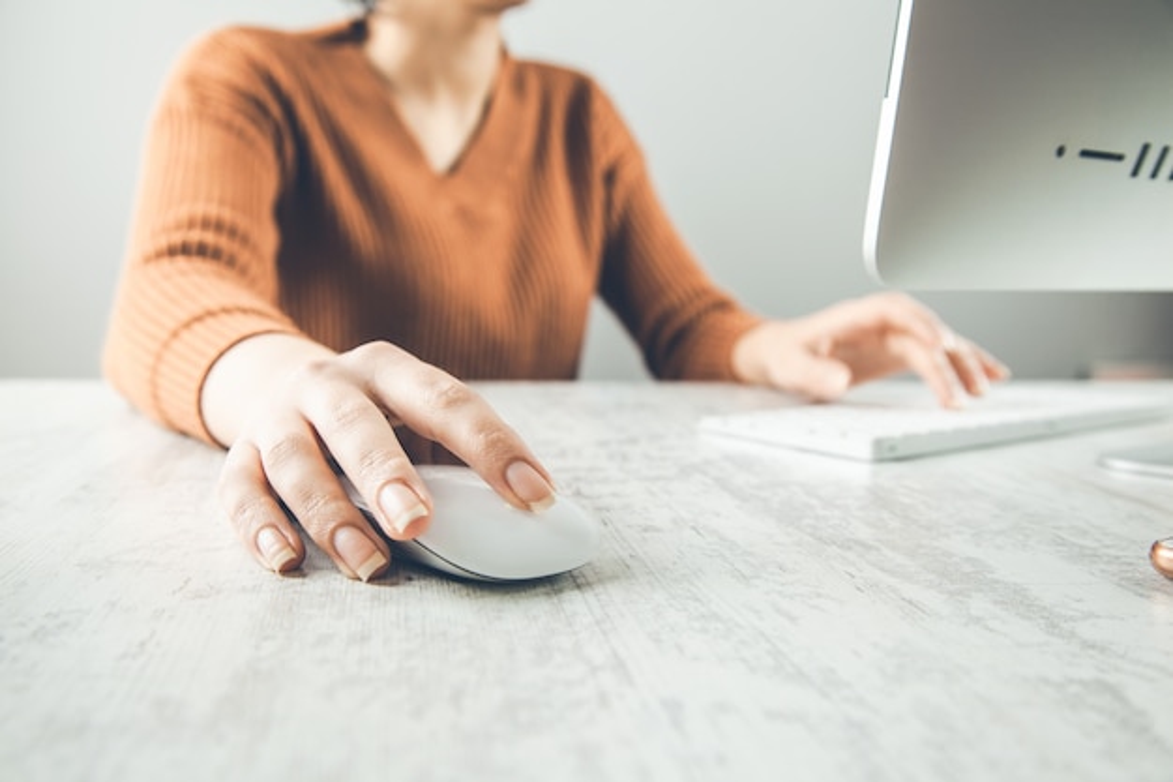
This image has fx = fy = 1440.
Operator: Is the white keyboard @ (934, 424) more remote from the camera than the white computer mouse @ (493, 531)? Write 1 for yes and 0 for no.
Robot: 1
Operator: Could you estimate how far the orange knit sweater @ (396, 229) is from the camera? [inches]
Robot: Roughly 41.9 inches.
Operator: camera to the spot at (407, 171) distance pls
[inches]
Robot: 42.5 inches from the camera.
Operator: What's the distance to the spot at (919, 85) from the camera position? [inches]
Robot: Somewhere near 26.0 inches.
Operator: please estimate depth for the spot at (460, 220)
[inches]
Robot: 43.4 inches or so.
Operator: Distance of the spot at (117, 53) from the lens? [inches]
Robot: Its depth is about 55.0 inches.
